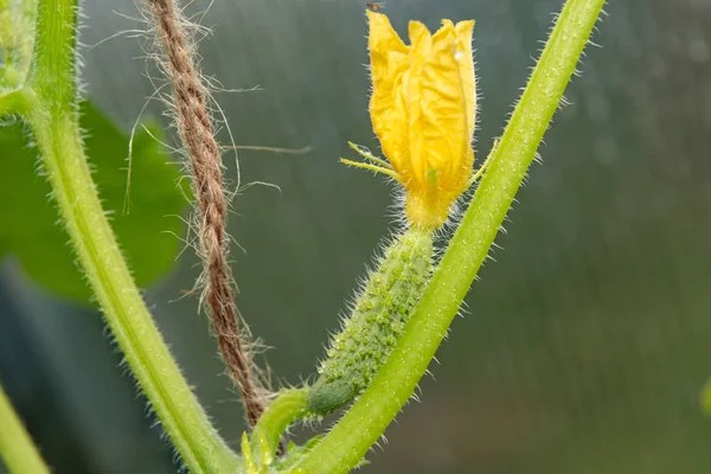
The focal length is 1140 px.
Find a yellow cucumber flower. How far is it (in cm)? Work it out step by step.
Pixel: (424, 113)
Edge pixels: (415, 23), (434, 226)
Span in pixels = sqrt((434 - 415)**2 + (226 - 23)**2) = 204 px
Actual span ~ 2.9 cm
Depth = focal length * actual span / span in pixels = 1140 * 2.9 / 204 = 16.2 cm
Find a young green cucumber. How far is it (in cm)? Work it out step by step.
Pixel: (375, 322)
Edge pixels: (320, 415), (429, 230)
Span in pixels = sqrt((429 - 320)**2 + (415 - 230)**2) = 215 px
Actual span ~ 3.0 cm
Depth = focal length * actual span / span in pixels = 1140 * 3.0 / 215 = 15.9 cm
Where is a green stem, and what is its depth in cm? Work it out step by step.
Pixel: (279, 421)
Edge pixels: (254, 453), (303, 388)
Span in pixels = sqrt((303 - 254)**2 + (453 - 388)**2) = 81 px
Actual span ~ 1.2 cm
Depth = focal length * actual span / span in pixels = 1140 * 1.2 / 81 = 16.9 cm
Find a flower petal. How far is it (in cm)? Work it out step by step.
Pixel: (437, 110)
Edge pixels: (440, 193), (444, 20)
Span in pixels = sqrt((444 - 440)**2 + (193 - 20)**2) = 173 px
Actual span ~ 2.4 cm
Depth = focal length * actual span / span in pixels = 1140 * 2.4 / 173 = 15.8 cm
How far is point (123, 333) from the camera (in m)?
0.170
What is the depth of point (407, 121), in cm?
15.9
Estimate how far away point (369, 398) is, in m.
0.160
